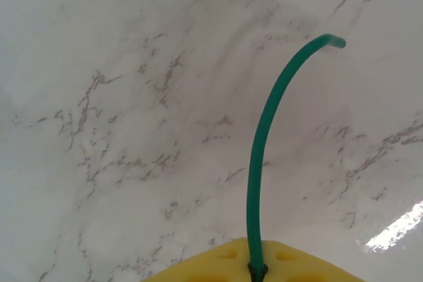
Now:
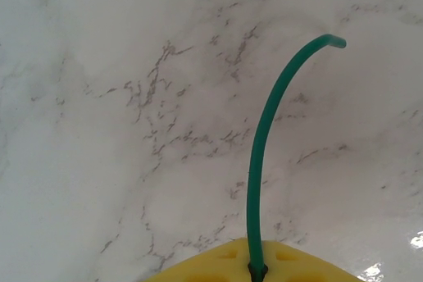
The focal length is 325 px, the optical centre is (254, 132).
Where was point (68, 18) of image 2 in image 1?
out of view
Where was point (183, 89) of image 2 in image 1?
[114, 116]
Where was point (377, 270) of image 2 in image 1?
hidden
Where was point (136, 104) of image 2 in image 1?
[68, 132]
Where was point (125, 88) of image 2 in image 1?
[56, 117]
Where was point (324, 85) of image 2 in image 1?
[245, 108]
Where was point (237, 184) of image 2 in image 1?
[171, 205]
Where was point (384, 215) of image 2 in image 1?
[306, 223]
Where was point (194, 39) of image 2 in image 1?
[123, 68]
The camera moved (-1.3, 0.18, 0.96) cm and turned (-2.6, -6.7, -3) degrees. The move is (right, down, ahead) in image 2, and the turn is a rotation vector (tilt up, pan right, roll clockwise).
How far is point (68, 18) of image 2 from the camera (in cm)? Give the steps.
In image 1: out of view, so can't triangulate
Depth: about 13.7 cm
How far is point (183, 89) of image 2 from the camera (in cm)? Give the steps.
In image 1: (114, 116)
Lens distortion: small
With the camera's turn undone = (114, 116) rotated by (2.6, 6.7, 3) degrees = (158, 96)
Disparity in x = 158 - 183 = -25 px
Pixels from centre = 158 - 254 = -96 px
Depth = (focal length * move right - pixels from centre * move ahead) / disparity = (325 * (-1.3) - (-96) * 0.96) / (-25) = (-422.5 - (-92.16)) / (-25) = -330.34 / (-25) = 13.2 cm
